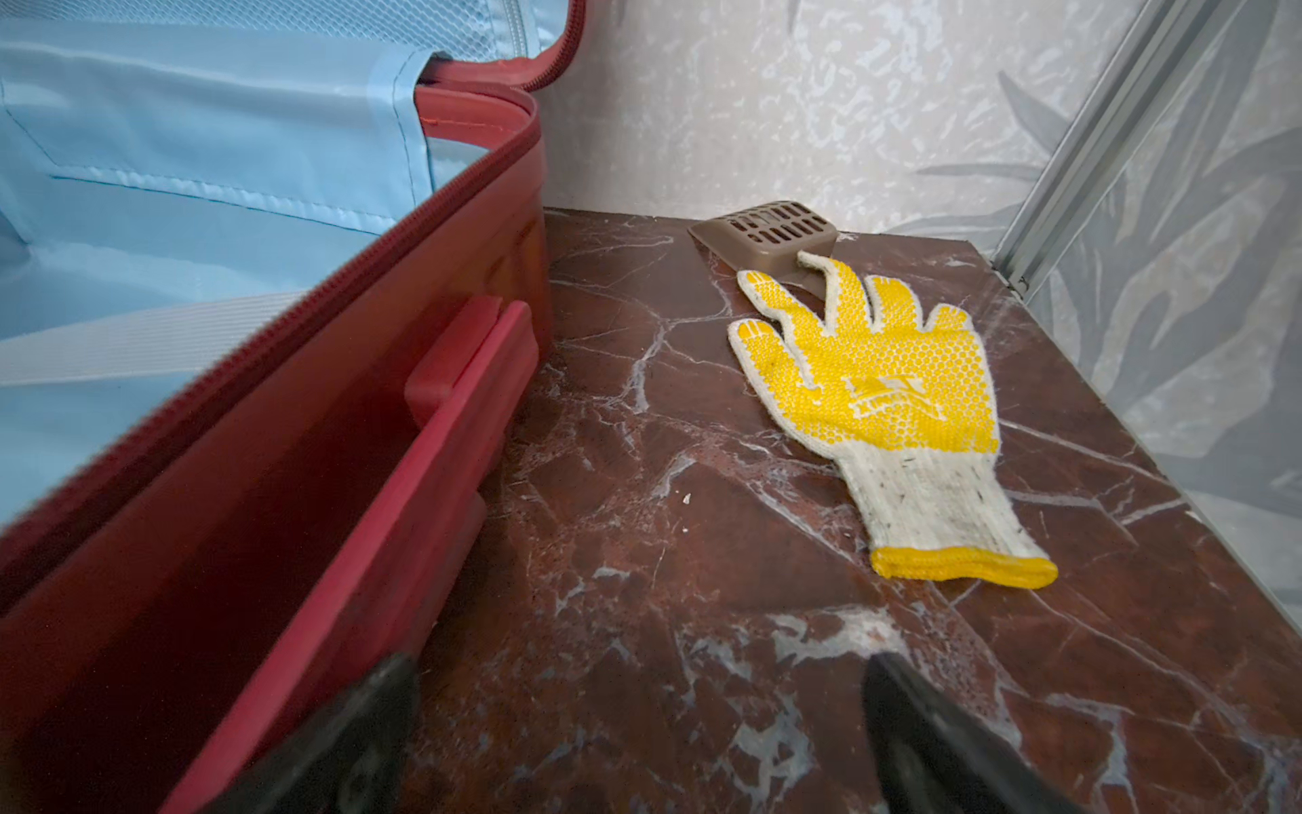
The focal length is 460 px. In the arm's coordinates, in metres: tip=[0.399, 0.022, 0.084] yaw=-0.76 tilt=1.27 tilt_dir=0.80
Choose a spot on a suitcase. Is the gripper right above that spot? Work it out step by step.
Suitcase: at (178, 555)
Spot straight below the gripper: (633, 761)
Error right in the image ~ -0.079 m
Error up in the image ~ 0.006 m
Image right, in the arm's axes = (cos(yaw), sin(yaw)) = (cos(-0.76), sin(-0.76)) = (0.725, -0.689)
Image up, in the arm's axes = (-sin(yaw), cos(yaw)) = (0.689, 0.725)
Move = error right * image right + error up * image up = -0.079 * (0.725, -0.689) + 0.006 * (0.689, 0.725) = (-0.053, 0.059) m
Target = tip + move = (0.399, 0.022) + (-0.053, 0.059) = (0.346, 0.081) m
Length of the move = sqrt((-0.053)**2 + 0.059**2) = 0.079 m
Lined up (within 0.02 m)? 0.079 >= 0.02, so no
